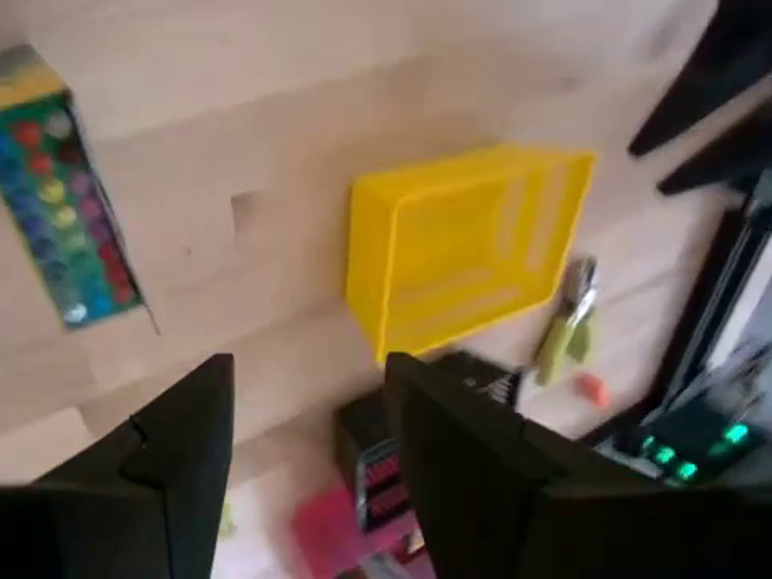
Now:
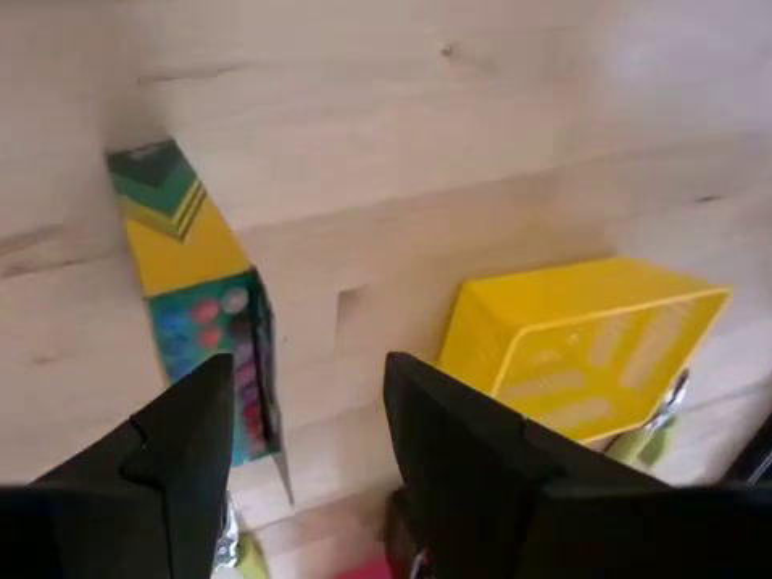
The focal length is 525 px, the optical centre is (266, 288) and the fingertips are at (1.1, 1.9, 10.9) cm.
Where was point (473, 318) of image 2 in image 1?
[366, 211]
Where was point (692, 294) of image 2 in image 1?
[559, 159]
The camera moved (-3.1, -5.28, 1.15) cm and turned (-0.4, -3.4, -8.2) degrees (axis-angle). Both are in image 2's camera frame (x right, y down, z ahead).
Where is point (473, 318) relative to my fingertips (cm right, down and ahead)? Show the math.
Match in image 1: (366, 211)
Lens distortion: small
Without the rotation = (366, 211) rotated by (0.4, 3.4, 8.2) degrees = (409, 224)
Shift in y = 224 − 318 = -94 px
Pixels from centre = 224 − 288 = -64 px
Depth = (focal length × move down − pixels from centre × move ahead) / shift = (525 × (-5.28) − (-64) × 1.15) / (-94) = (-2772 − (-73.6)) / (-94) = -2698.4 / (-94) = 28.7 cm
Right of the camera = (x − centre x) × depth / focal length = (473 − 266) × 28.7 / 525 = 11.3 cm
Down from the camera = (y − centre y) × depth / focal length = (318 − 288) × 28.7 / 525 = 1.6 cm
From the fingertips = (right, down, depth) − fingertips = (11.3, 1.6, 28.7) − (1.1, 1.9, 10.9) = (10.2, -0.3, 17.8) cm
Would closing now pinch that exact spot? no
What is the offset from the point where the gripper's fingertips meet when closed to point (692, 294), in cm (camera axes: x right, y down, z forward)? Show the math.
Match in image 1: (559, 159)
Lens distortion: small
Without the rotation = (559, 159) rotated by (0.4, 3.4, 8.2) degrees = (618, 197)
Shift in y = 197 − 294 = -97 px
Pixels from centre = 197 − 288 = -91 px
Depth = (focal length × move down − pixels from centre × move ahead) / shift = (525 × (-5.28) − (-91) × 1.15) / (-97) = (-2772 − (-104.65)) / (-97) = -2667.35 / (-97) = 27.5 cm
Right of the camera ≈ 22.6 cm
Down from the camera ≈ 0.3 cm
From the fingertips = (right, down, depth) − fingertips = (22.6, 0.3, 27.5) − (1.1, 1.9, 10.9) = (21.5, -1.6, 16.6) cm
Would closing now pinch that exact spot? no
